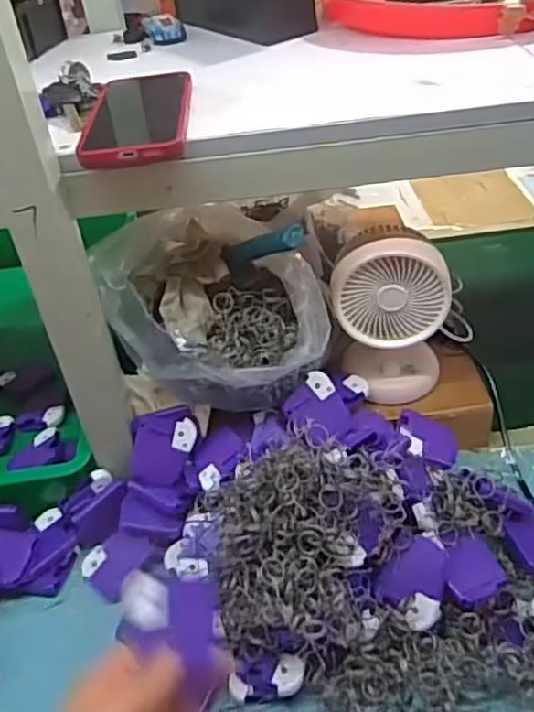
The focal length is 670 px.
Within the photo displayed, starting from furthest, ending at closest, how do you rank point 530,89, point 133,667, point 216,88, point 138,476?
point 138,476 → point 216,88 → point 530,89 → point 133,667

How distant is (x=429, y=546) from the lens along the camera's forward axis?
56.3cm

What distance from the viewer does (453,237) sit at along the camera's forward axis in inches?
41.72

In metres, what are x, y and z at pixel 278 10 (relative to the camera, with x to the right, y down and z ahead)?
(0.012, -0.366, 0.671)

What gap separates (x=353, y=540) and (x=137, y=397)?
0.249 m

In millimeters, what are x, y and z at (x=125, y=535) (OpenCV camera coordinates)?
(-132, 164, 668)

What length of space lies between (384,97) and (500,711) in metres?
0.479

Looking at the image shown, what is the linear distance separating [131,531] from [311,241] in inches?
13.77

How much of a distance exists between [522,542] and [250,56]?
52.7 cm

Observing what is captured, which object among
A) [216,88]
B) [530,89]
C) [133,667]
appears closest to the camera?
[133,667]

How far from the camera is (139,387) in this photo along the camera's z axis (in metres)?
0.675

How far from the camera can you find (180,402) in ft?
2.200

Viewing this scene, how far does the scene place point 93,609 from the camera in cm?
63.4

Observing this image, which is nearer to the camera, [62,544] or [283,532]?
[283,532]

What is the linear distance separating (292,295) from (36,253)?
22.9 centimetres

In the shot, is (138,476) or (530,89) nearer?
(530,89)

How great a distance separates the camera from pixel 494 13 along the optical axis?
61.2 centimetres

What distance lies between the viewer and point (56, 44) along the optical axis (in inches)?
30.00

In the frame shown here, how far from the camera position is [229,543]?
0.557 meters

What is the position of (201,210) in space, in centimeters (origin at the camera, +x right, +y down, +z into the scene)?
(-6.3, -14.4, 64.5)

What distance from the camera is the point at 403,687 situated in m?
0.543

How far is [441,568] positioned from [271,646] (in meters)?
0.144

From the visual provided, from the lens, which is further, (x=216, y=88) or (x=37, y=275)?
(x=216, y=88)
